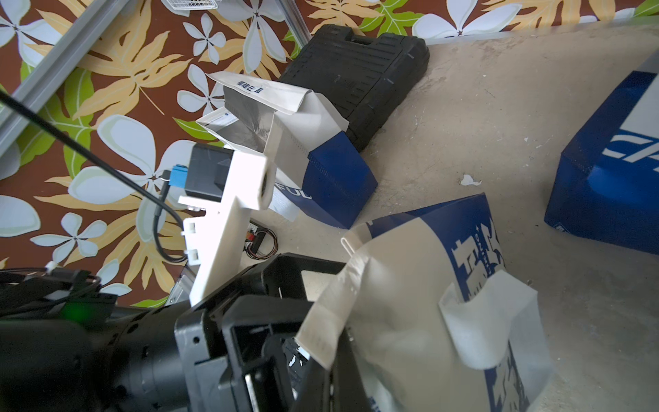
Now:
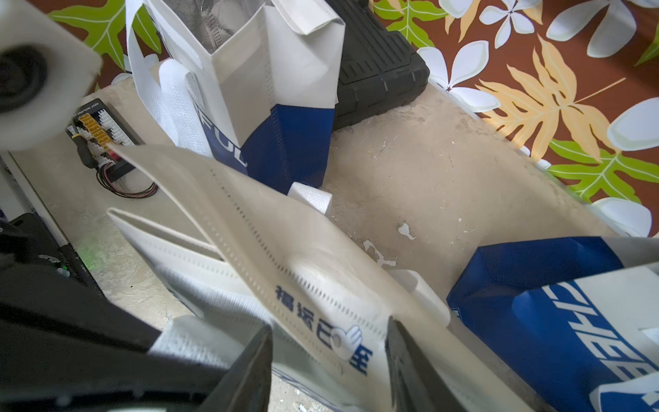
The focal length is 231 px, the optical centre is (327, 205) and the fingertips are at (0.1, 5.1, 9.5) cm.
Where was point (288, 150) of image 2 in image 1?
[333, 174]
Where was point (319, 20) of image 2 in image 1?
[298, 99]
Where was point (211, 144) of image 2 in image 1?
[288, 197]
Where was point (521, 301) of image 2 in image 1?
[597, 178]
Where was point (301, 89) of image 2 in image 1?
[315, 134]
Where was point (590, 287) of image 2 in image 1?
[636, 124]
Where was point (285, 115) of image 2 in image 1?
[317, 155]
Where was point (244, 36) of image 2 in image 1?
[273, 132]
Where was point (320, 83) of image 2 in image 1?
[323, 123]
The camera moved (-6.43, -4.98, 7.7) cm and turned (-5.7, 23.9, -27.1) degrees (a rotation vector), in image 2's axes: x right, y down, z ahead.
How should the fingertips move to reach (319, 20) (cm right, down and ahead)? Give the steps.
Match in image 1: (298, 99)
Lens distortion: small, but non-square pixels can throw off triangulation
Depth by eye ≈ 14.5 cm
Right of the camera ≈ -0.5 cm
Down from the camera ≈ -10.8 cm
Offset = (right, down, depth) − fingertips = (-0.5, -10.8, 14.5) − (0.1, 5.1, 9.5) = (-0.6, -15.9, 5.0) cm
Is that point where the fingertips would close? no
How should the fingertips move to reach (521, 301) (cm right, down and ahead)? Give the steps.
Match in image 1: (597, 178)
Lens distortion: small
With the camera's turn undone = (597, 178) rotated by (5.7, -23.9, 27.1) degrees = (432, 238)
Parallax in x = 432 − 521 = -89 px
Pixels from centre = 432 − 327 = 105 px
Depth = (focal length × move right − pixels from centre × move ahead) / parallax = (231 × (-6.43) − 105 × 7.7) / (-89) = (-1485.33 − 808.5) / (-89) = -2293.83 / (-89) = 25.8 cm
Right of the camera ≈ 21.7 cm
Down from the camera ≈ 10.1 cm
Offset = (right, down, depth) − fingertips = (21.7, 10.1, 25.8) − (0.1, 5.1, 9.5) = (21.6, 5.0, 16.3) cm
Is that point where the fingertips would close? no
